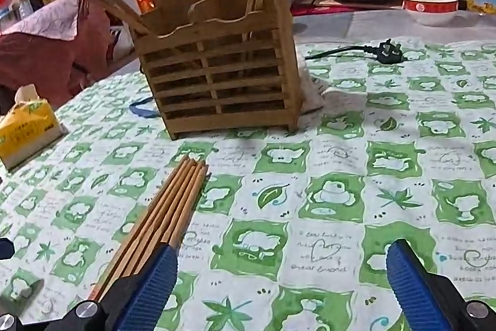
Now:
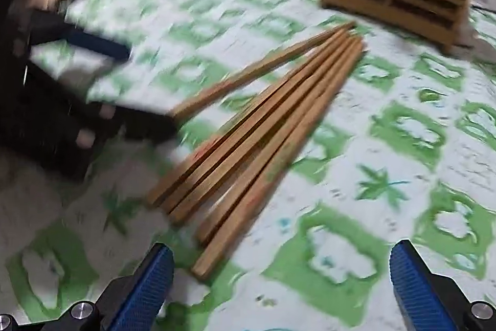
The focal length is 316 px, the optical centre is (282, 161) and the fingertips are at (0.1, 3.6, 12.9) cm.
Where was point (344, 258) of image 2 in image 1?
out of view
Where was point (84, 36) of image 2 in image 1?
out of view
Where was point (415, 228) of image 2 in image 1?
out of view
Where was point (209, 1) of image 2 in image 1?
[83, 170]
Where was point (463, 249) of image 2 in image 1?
out of view
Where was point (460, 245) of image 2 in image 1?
out of view
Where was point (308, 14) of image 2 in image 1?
[161, 153]
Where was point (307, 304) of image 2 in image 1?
out of view
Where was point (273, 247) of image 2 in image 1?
out of view
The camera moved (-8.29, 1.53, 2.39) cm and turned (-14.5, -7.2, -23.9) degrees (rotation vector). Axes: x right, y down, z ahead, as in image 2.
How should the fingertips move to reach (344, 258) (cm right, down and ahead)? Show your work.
Same point in image 1: out of view, so can't triangulate
Estimated depth ≈ 12.7 cm
Right of the camera ≈ 2.6 cm
Down from the camera ≈ 4.1 cm
Offset = (right, down, depth) − fingertips = (2.6, 4.1, 12.7) − (0.1, 3.6, 12.9) = (2.5, 0.5, -0.2) cm
Is that point where the fingertips would close? maybe
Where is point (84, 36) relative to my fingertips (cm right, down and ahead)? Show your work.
Same point in image 1: out of view, so can't triangulate
Estimated depth ≈ 17.8 cm
Right of the camera ≈ -14.0 cm
Down from the camera ≈ -8.9 cm
Offset = (right, down, depth) − fingertips = (-14.0, -8.9, 17.8) − (0.1, 3.6, 12.9) = (-14.1, -12.5, 4.9) cm
Is that point where the fingertips would close? no
